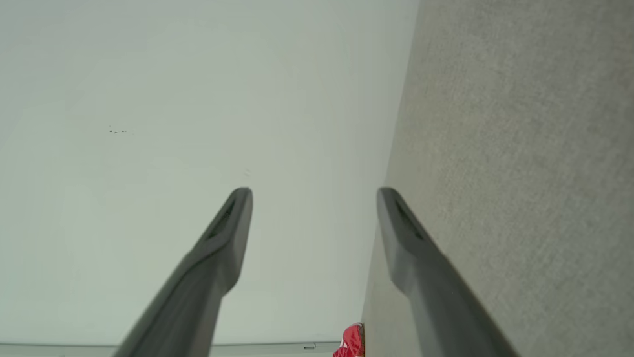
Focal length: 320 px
- Quick one: pixel (418, 189) nearer the lens than pixel (601, 55)? Return a boolean.
- false
- Under 1100 millimeters from the camera, pixel (131, 174)? Return a boolean.
- true
- Would pixel (596, 216) be more than 300 millimeters from the camera in this shot? Return a boolean.
- false
